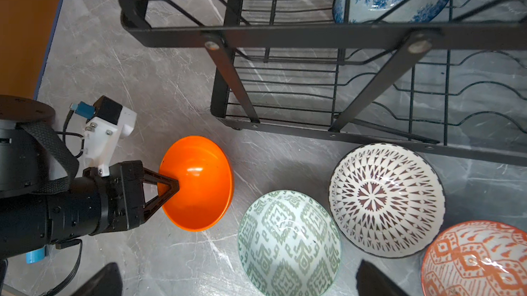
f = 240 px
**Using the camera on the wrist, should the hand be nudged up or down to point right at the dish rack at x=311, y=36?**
up

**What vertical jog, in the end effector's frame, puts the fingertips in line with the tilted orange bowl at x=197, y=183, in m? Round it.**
0.12 down

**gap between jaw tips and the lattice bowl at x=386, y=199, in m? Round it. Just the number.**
0.27

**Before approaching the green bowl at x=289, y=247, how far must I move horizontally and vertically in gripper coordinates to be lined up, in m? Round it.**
0.07 to the right and 0.18 down

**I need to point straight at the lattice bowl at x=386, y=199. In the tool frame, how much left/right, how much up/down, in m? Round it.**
0.19 to the right and 0.11 down

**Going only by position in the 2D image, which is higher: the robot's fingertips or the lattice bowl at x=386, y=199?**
the lattice bowl at x=386, y=199

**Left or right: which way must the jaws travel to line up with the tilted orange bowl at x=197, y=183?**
left

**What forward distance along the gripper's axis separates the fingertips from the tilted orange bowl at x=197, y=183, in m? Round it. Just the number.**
0.22

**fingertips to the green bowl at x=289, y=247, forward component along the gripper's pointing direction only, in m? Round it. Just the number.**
0.16

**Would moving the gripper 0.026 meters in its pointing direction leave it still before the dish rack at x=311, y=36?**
yes

